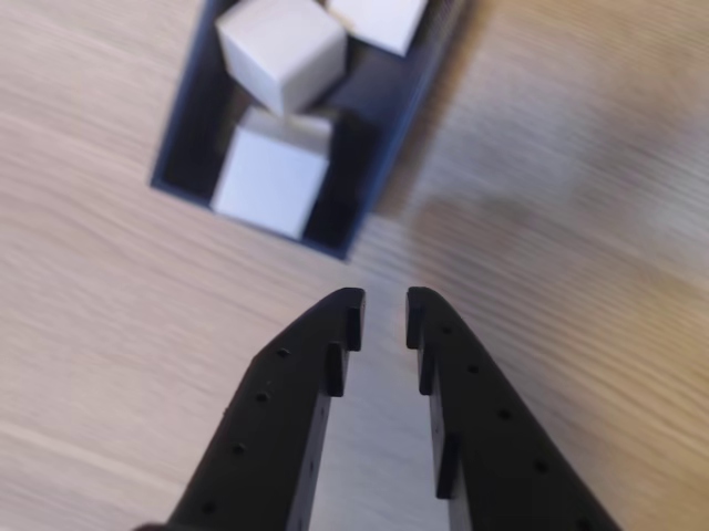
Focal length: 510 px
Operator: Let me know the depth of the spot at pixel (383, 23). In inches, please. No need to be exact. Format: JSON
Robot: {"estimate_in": 5}
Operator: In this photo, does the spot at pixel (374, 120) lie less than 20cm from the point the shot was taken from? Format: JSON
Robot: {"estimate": true}
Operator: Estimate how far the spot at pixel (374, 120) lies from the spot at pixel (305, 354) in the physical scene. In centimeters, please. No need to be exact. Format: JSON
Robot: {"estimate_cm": 8}
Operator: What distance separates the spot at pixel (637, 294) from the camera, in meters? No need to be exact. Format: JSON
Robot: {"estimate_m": 0.15}
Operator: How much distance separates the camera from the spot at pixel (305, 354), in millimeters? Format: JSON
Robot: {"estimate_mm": 94}
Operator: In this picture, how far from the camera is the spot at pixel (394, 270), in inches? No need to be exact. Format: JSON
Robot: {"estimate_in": 7}
